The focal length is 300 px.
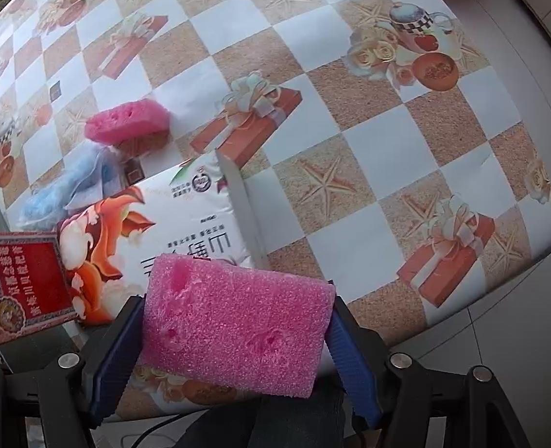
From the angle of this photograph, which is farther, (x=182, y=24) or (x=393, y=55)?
(x=182, y=24)

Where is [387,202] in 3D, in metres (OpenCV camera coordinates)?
(0.093, -0.017, 0.235)

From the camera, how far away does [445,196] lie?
0.23 m

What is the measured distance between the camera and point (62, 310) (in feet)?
0.60

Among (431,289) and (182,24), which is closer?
(431,289)

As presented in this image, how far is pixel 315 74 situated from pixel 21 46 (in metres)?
0.45

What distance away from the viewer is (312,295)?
106 mm

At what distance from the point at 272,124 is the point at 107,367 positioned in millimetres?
222

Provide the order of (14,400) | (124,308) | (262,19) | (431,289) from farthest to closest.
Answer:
(262,19) > (431,289) > (124,308) > (14,400)

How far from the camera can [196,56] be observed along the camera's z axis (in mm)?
252

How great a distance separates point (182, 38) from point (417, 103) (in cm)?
23.6

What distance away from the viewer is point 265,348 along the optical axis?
4.12 inches

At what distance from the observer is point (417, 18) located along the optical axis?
0.23 m

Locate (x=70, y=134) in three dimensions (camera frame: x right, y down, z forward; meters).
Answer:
(-0.226, -0.101, 0.267)

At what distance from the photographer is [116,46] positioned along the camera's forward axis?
0.26m

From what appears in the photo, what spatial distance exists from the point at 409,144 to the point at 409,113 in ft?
0.09

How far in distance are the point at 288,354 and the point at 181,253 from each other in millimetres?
106

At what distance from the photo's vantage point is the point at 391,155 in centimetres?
23.5

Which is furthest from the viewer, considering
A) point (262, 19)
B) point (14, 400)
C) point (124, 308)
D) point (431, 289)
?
point (262, 19)

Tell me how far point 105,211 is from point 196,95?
5.33 inches

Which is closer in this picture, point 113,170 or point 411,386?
point 411,386

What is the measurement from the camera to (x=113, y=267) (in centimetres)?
18.8

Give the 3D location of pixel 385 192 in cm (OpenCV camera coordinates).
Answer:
(9.1, -2.5, 23.5)
